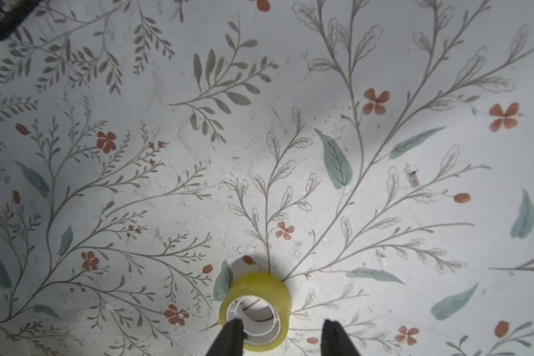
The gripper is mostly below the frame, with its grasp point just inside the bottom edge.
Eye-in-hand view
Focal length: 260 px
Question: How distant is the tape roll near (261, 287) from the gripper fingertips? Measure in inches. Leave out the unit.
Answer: 2.8

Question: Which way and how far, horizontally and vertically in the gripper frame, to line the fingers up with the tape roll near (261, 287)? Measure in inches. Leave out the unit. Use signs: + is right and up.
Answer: [-0.6, -1.5]

